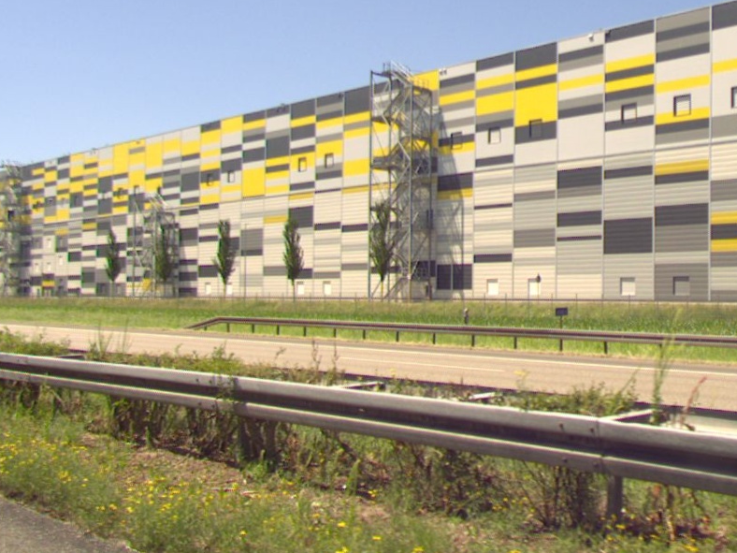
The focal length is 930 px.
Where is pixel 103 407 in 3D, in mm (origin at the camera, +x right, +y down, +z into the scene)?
(-3094, 1535, 12072)

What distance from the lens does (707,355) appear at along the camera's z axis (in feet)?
94.9

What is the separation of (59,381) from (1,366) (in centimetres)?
177

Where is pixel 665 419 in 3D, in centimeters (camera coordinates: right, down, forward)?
(366, 172, 1104)

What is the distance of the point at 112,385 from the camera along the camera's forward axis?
373 inches

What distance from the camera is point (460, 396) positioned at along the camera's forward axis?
14113mm

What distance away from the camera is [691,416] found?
11.3 m

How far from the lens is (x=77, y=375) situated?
33.4 feet

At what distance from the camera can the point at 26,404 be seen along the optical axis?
39.3 ft

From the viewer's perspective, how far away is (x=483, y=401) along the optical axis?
13230 mm

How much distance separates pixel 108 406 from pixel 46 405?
0.68 metres

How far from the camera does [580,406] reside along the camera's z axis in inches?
491

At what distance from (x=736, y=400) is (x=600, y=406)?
292cm

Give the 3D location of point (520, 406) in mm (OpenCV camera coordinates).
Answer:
(2108, 1728, 12620)

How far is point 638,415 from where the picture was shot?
1140cm

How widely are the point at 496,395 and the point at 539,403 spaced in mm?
1456
